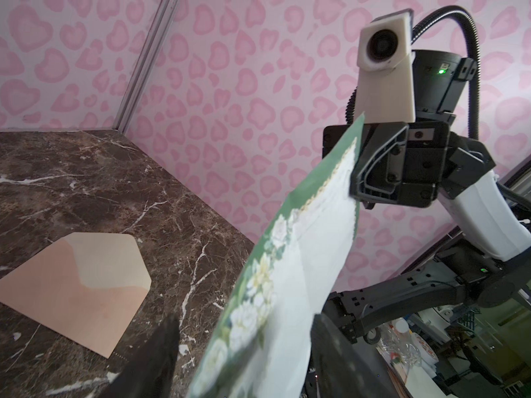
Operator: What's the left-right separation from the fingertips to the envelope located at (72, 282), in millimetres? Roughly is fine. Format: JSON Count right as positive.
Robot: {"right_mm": -246}
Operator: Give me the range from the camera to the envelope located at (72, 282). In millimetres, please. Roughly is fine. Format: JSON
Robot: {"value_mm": 323}
